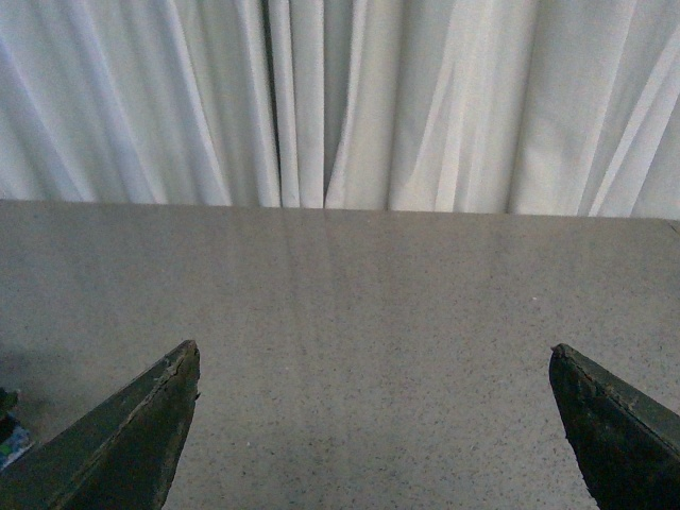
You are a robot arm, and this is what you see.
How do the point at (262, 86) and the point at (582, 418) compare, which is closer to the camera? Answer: the point at (582, 418)
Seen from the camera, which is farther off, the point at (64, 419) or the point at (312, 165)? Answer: the point at (312, 165)
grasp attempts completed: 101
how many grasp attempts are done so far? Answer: 101 grasp attempts are done.
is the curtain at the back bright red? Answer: no, it's pale grey-white
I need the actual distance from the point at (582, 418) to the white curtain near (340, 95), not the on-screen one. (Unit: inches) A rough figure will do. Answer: 22 in
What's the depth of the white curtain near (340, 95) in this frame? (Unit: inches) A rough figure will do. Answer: 23 in
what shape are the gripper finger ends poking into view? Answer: They're angled, tapering to blunt, rounded tips.
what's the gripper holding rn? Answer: nothing
